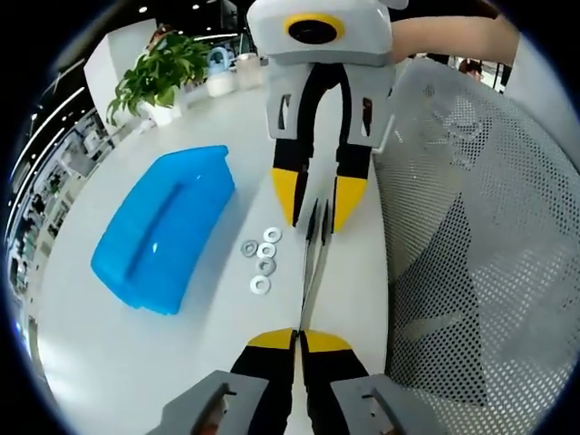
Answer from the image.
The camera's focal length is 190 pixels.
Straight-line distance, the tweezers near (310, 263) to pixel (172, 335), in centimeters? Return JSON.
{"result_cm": 14.0}
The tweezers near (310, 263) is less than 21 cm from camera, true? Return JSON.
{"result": true}
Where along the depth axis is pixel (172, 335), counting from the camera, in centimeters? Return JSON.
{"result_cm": 12.3}
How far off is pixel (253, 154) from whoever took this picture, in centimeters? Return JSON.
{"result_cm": 24.6}
